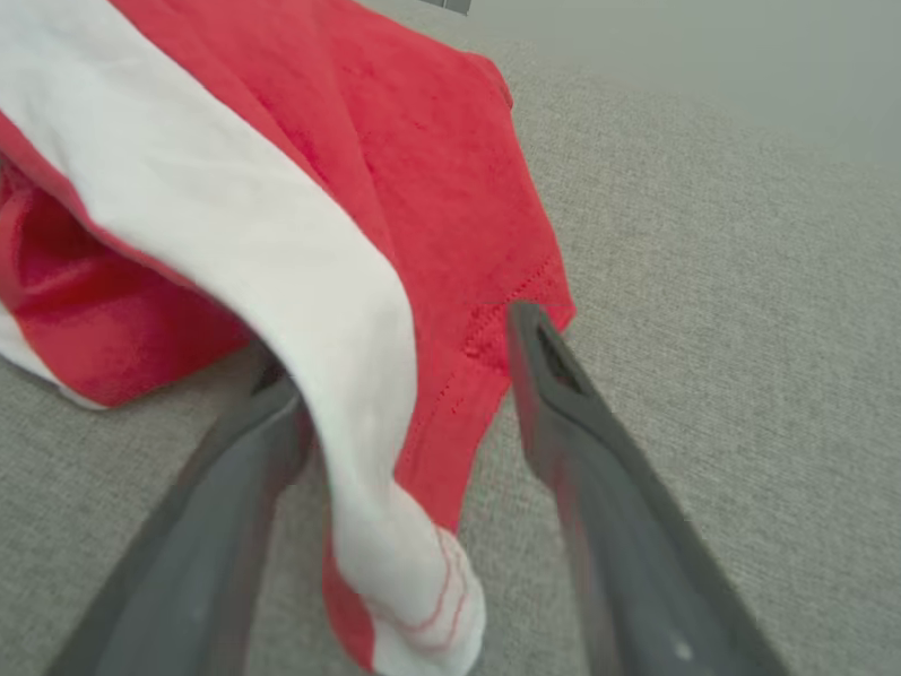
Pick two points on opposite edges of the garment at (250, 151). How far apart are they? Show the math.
Real span ≈ 14.0 cm
Edge pixels: (53, 381), (370, 12)
Apparent span = √((370 - 53)² + (381 - 12)²) = 486 px
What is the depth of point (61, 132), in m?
0.123
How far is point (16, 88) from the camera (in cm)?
13.1
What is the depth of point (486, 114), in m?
0.170
